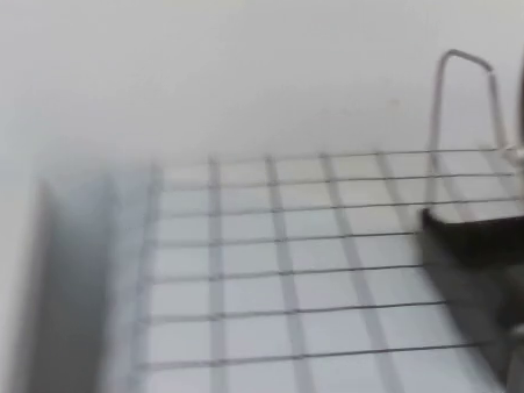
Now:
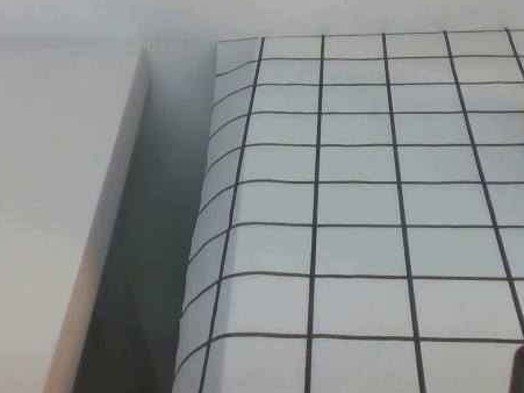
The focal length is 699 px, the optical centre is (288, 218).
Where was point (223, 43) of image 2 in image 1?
[118, 174]
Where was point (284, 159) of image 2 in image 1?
[182, 294]
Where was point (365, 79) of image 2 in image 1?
[253, 206]
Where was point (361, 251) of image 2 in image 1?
[262, 387]
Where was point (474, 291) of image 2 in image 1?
out of view
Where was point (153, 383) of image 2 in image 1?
out of view
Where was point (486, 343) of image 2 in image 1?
out of view
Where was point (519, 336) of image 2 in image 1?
out of view
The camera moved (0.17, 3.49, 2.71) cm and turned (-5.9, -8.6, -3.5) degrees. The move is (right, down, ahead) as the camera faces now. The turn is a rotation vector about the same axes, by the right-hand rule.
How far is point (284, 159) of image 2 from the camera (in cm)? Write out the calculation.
Same point in image 1: (182, 294)
Lens distortion: small
With the camera's turn undone = (182, 294) rotated by (5.9, 8.6, 3.5) degrees = (286, 218)
Shift in y = 218 - 159 = 59 px
Pixels from centre = 218 - 218 = 0 px
Depth = (focal length * move down - pixels from centre * move ahead) / shift = (699 * 3.49 - 0 * 2.71) / 59 = (2439.51 - 0) / 59 = 2439.51 / 59 = 41.3 cm
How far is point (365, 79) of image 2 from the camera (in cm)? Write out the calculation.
Same point in image 1: (253, 206)
Lens distortion: small
With the camera's turn undone = (253, 206) rotated by (5.9, 8.6, 3.5) degrees = (361, 134)
Shift in y = 134 - 79 = 55 px
Pixels from centre = 134 - 218 = -84 px
Depth = (focal length * move down - pixels from centre * move ahead) / shift = (699 * 3.49 - (-84) * 2.71) / 55 = (2439.51 - (-227.64)) / 55 = 2667.15 / 55 = 48.5 cm
